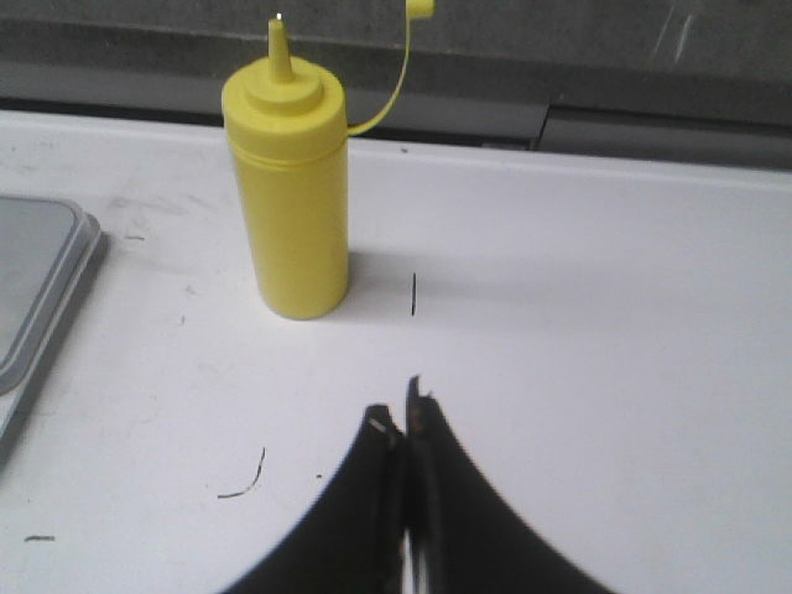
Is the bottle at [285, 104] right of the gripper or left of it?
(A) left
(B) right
A
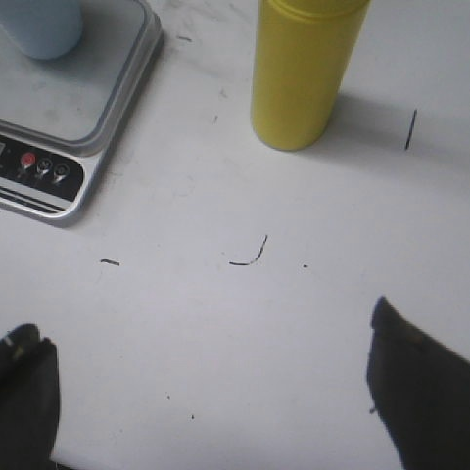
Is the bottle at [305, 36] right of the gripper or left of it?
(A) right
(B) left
A
